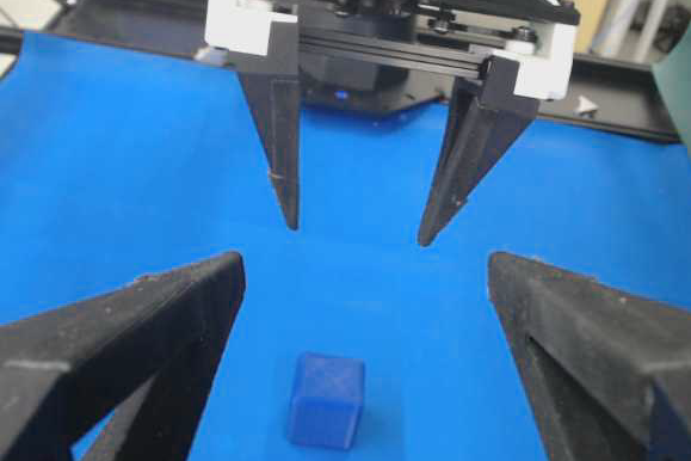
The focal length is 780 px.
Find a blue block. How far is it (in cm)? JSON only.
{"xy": [327, 391], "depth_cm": 43.0}
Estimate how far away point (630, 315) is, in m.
0.107
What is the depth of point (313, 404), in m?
0.429
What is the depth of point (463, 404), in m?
0.503
